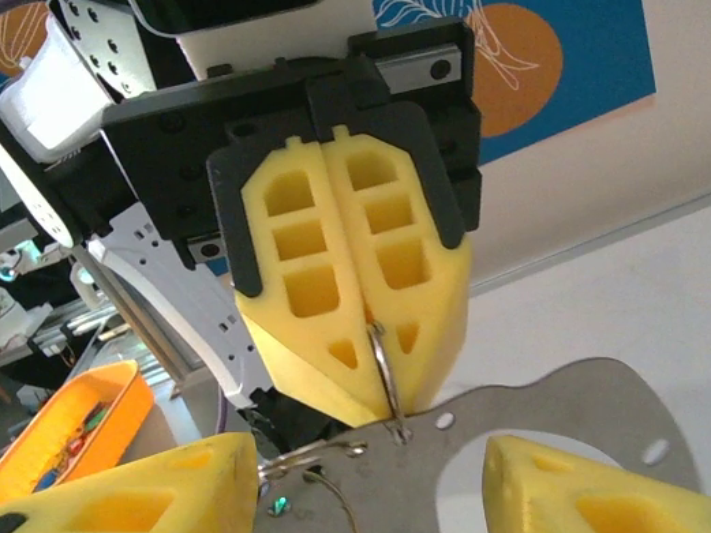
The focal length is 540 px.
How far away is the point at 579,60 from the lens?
67.6 cm

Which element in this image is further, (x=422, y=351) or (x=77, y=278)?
(x=77, y=278)

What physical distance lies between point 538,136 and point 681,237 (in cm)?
22.0

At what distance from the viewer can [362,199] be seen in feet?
0.389

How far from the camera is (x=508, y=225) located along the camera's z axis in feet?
2.570

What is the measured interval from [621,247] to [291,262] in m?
0.663

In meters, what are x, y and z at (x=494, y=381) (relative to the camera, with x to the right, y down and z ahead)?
(0.150, 0.124, 0.577)

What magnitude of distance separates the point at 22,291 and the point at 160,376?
2.195ft

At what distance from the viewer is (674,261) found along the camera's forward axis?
0.613 m

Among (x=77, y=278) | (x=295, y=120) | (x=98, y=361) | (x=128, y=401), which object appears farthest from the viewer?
(x=77, y=278)

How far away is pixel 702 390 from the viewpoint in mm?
467

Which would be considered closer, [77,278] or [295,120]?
[295,120]

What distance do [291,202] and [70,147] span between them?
1.005ft

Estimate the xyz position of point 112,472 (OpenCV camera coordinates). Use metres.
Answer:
(-0.034, 0.029, 0.076)

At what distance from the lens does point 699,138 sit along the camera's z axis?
0.736 m

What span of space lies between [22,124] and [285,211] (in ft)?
1.123

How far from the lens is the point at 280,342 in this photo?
0.352 feet

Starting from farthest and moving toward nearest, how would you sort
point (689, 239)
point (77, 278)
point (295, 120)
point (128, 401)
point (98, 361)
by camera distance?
point (77, 278)
point (98, 361)
point (128, 401)
point (689, 239)
point (295, 120)

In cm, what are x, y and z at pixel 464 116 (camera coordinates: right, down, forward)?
(3.3, -4.5, 16.0)

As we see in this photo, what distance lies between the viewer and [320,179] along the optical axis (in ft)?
0.393

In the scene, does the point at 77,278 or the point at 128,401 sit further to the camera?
the point at 77,278

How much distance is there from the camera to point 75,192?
41.8 cm

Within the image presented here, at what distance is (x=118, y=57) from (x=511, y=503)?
24.2 centimetres
